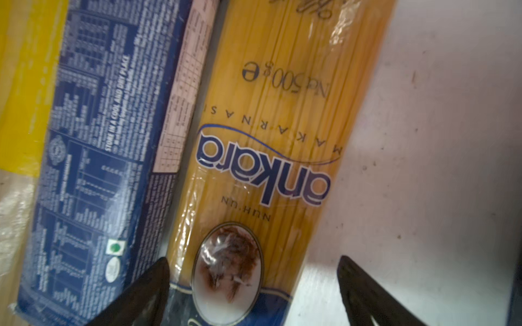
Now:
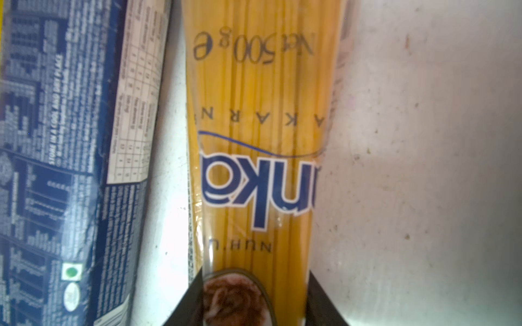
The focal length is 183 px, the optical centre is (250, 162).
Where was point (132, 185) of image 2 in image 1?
[170, 175]
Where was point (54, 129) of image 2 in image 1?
[114, 121]
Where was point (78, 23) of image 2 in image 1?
[146, 31]
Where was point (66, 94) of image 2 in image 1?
[129, 91]
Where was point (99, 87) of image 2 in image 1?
[158, 88]
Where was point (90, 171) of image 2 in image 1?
[141, 160]
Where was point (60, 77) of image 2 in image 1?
[125, 76]
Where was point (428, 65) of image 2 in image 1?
[428, 98]
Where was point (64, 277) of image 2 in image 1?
[108, 251]
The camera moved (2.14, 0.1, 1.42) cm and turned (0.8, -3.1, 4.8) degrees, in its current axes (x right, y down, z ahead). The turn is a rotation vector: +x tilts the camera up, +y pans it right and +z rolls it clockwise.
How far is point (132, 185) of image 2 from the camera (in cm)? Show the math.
Same point in image 1: (170, 175)
Lens distortion: small
Without the rotation = (170, 175) rotated by (-0.8, 3.1, -4.8) degrees = (183, 183)
Parallax in x = 183 - 132 = 51 px
Pixels from centre = 183 - 250 = -67 px
Depth = (focal length × move right - pixels from centre × move ahead) / parallax = (183 × 2.14 - (-67) × 1.42) / 51 = (391.62 - (-95.14)) / 51 = 486.76 / 51 = 9.5 cm
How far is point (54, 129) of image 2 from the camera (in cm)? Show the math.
Same point in image 1: (114, 121)
Lens distortion: small
Without the rotation = (114, 121) rotated by (-0.8, 3.1, -4.8) degrees = (126, 136)
Parallax in x = 126 - 54 = 72 px
Pixels from centre = 126 - 250 = -124 px
Depth = (focal length × move right - pixels from centre × move ahead) / parallax = (183 × 2.14 - (-124) × 1.42) / 72 = (391.62 - (-176.08)) / 72 = 567.7 / 72 = 7.9 cm
